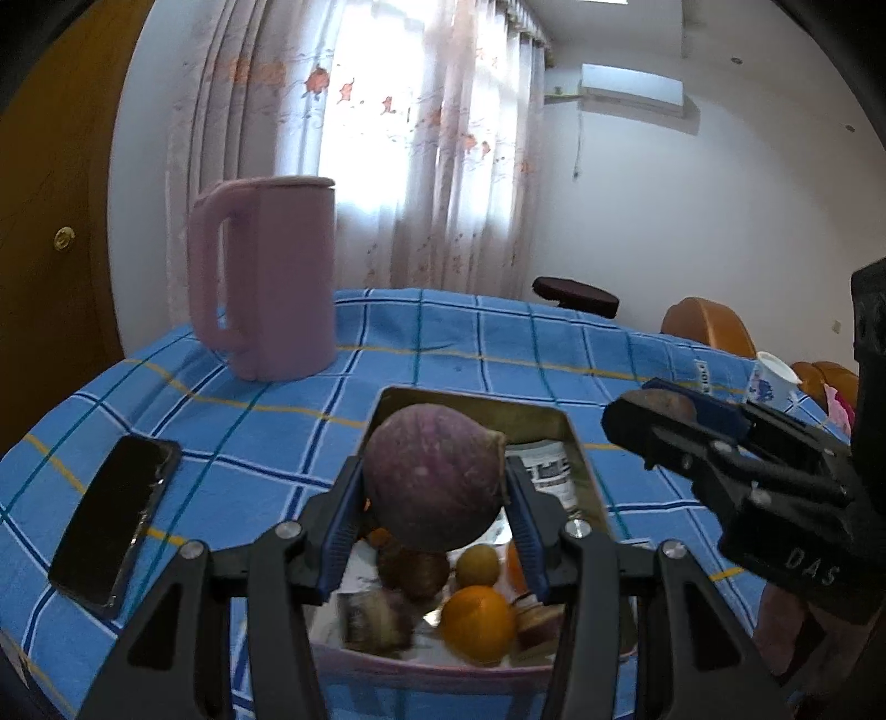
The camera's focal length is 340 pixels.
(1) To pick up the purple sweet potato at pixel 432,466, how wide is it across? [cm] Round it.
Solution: Around 4 cm.
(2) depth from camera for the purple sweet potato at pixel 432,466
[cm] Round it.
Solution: Around 9 cm.
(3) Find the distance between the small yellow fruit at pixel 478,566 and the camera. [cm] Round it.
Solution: Around 15 cm.
